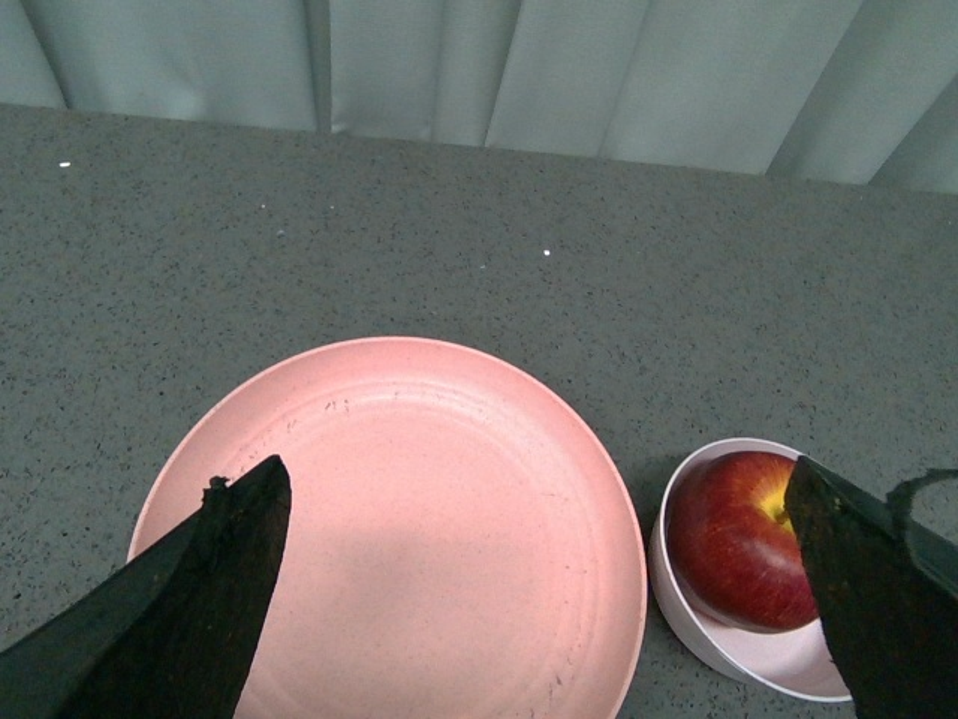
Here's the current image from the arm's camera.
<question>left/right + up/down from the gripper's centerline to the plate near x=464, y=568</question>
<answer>0.7in to the left / 6.2in down</answer>
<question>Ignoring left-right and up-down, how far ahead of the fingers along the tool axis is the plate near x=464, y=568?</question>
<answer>4.7in</answer>
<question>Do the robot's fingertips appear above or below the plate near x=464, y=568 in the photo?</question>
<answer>above</answer>
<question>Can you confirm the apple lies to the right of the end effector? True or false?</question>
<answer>true</answer>
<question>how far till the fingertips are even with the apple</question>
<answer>4.1in</answer>
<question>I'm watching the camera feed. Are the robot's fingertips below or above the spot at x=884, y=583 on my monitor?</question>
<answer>above</answer>
